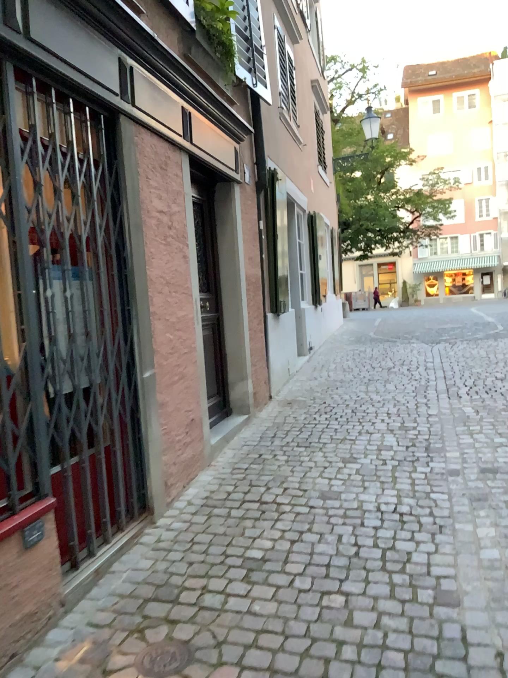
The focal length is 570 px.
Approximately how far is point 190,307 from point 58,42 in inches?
70.1

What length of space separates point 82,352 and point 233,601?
1248mm

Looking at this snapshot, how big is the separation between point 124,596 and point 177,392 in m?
1.33

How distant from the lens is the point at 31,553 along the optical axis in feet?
6.73

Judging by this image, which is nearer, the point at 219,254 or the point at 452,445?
the point at 452,445

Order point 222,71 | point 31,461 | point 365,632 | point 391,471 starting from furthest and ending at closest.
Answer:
point 222,71
point 391,471
point 31,461
point 365,632

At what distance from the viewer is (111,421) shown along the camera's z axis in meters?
2.77

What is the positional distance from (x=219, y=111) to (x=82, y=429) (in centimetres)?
294

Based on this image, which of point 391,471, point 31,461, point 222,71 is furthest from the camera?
point 222,71

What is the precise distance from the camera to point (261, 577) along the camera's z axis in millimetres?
2396

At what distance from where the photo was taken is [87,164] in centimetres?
270

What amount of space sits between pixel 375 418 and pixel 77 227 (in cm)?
303

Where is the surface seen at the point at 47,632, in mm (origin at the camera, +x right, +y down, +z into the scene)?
(-756, 1108, 2082)

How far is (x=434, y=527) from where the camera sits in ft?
9.00

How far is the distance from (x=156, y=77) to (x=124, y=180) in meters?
0.71

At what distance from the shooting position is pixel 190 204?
13.2ft

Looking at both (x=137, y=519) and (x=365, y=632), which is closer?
(x=365, y=632)

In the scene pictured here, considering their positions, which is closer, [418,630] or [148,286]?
[418,630]

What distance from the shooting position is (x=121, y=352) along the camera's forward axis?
9.57ft

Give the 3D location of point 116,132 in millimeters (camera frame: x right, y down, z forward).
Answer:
(-711, -1036, 2945)

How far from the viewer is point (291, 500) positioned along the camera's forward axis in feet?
10.4

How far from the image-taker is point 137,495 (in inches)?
120

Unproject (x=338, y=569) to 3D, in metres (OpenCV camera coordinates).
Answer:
(0.37, 1.02, 2.42)
